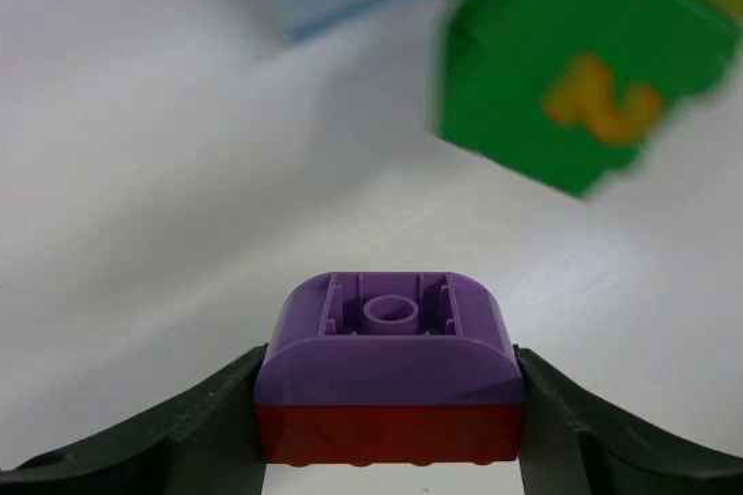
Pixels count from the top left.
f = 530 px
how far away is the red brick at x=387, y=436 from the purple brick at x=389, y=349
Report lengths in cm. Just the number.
2.3
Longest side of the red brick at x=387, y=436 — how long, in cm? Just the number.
6.1
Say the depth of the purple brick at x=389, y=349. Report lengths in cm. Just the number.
11.6
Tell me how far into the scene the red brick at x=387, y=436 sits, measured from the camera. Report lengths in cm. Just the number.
12.5
